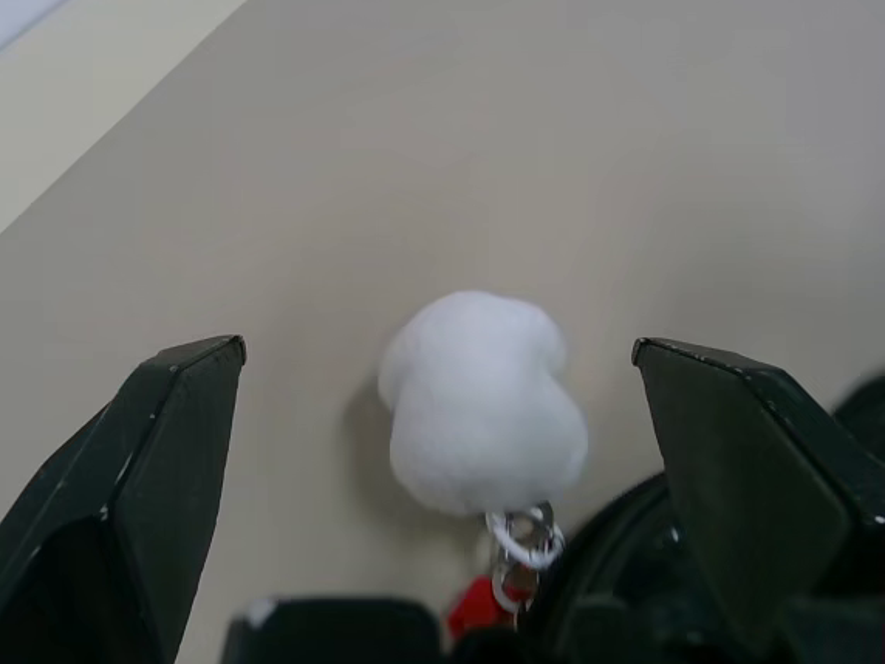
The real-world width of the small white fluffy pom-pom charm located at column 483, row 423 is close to 0.049 m.
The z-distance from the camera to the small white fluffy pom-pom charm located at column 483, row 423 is 0.157 m.
